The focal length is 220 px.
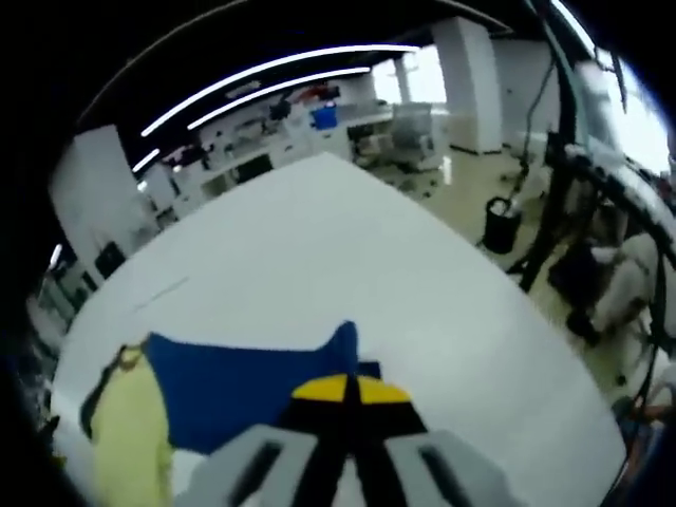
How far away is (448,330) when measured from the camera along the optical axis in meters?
0.167

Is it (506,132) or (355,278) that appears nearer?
(355,278)

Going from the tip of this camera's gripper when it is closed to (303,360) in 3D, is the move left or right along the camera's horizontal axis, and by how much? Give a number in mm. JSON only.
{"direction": "left", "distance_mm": 45}

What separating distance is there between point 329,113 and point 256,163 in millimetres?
1378

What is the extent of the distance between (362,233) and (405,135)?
217.2 centimetres

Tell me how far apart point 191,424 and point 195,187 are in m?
2.398

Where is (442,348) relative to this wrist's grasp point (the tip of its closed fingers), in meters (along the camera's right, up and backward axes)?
(0.064, -0.005, -0.030)

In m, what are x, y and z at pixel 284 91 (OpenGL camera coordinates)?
(-1.575, 4.588, -4.076)

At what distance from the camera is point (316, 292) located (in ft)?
0.787

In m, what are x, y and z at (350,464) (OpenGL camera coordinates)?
(0.002, -0.127, -0.107)

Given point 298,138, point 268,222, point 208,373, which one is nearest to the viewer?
point 208,373

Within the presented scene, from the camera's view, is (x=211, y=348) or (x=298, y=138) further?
(x=298, y=138)

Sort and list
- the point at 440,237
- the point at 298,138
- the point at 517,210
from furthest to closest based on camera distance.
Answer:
the point at 298,138
the point at 517,210
the point at 440,237

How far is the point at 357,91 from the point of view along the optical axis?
4231mm

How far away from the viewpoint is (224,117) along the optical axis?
391.5cm

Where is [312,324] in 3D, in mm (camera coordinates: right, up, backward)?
(-34, -51, -210)

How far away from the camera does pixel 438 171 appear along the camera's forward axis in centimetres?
227.3

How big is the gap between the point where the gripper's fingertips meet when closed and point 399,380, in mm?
45

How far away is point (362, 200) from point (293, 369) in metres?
0.292

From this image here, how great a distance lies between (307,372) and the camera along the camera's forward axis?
0.505 feet

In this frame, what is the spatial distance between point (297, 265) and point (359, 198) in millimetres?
171

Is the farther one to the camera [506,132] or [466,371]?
[506,132]

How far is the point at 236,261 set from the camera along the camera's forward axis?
1.108 feet

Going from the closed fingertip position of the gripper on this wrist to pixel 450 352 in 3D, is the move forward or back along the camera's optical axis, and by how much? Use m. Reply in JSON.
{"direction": "forward", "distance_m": 0.026}

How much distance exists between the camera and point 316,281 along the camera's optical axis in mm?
251

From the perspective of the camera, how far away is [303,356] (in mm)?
169

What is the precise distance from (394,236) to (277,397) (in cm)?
22.1
